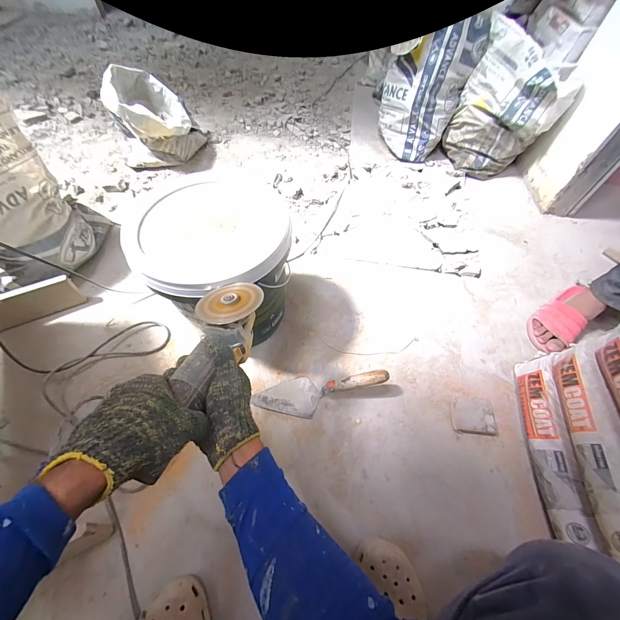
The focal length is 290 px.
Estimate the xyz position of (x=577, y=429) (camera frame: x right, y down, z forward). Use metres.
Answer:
(0.505, 0.226, 0.533)

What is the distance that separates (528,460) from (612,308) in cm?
46.8

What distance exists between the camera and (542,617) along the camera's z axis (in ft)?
0.741

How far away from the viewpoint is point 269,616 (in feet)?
0.926

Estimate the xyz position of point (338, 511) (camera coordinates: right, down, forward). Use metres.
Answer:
(0.058, 0.407, 0.581)

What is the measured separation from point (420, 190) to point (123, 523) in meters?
1.324

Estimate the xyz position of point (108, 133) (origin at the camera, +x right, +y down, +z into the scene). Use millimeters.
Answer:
(-971, -855, 1386)

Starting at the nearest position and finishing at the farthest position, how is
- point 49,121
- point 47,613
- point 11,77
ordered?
point 47,613
point 49,121
point 11,77

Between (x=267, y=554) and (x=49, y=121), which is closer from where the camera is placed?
(x=267, y=554)

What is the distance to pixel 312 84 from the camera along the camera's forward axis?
5.706 feet

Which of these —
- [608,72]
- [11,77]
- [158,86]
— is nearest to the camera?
[608,72]

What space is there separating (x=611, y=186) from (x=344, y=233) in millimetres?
1435

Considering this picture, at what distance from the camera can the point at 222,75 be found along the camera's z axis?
1.753 m

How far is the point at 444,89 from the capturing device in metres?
1.071

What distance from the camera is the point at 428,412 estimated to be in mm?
680

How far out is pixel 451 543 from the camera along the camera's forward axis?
56.3 centimetres

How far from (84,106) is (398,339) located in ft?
6.443

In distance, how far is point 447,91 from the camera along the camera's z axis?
108.0 cm

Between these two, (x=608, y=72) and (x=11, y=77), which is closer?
(x=608, y=72)

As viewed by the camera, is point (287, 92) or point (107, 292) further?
point (287, 92)

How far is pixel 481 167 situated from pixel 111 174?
1.538m

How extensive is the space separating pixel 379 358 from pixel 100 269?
88.5 cm

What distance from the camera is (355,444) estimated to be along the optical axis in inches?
25.48
